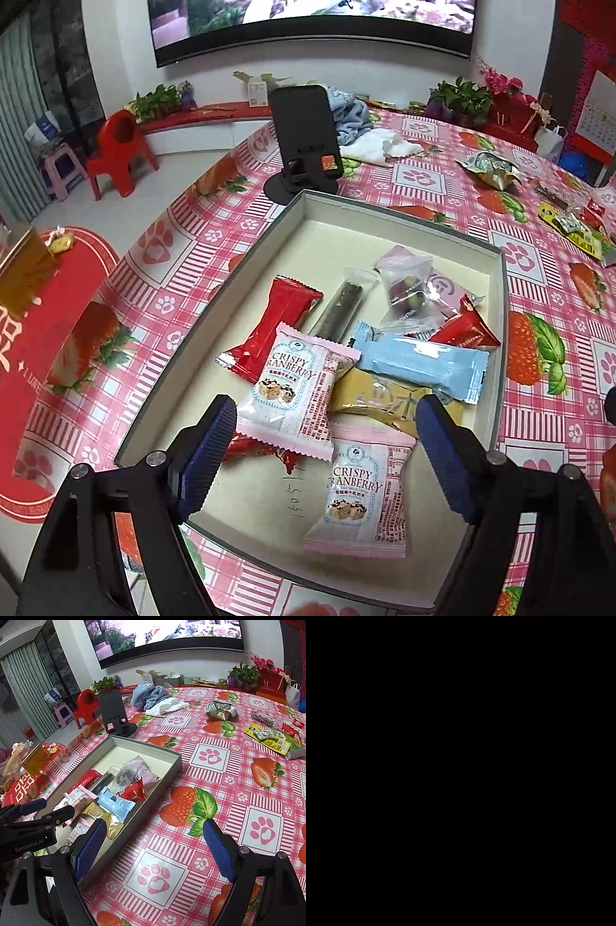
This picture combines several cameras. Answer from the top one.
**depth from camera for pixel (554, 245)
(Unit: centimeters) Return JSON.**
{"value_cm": 28.0}

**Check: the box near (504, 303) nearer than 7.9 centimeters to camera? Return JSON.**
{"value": false}

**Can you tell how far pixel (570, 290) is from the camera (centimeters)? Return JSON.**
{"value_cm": 23.7}

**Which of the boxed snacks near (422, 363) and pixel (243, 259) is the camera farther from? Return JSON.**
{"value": "pixel (243, 259)"}

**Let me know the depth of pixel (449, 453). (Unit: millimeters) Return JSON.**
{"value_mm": 73}

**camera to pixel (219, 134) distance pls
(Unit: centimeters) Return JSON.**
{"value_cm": 149.8}

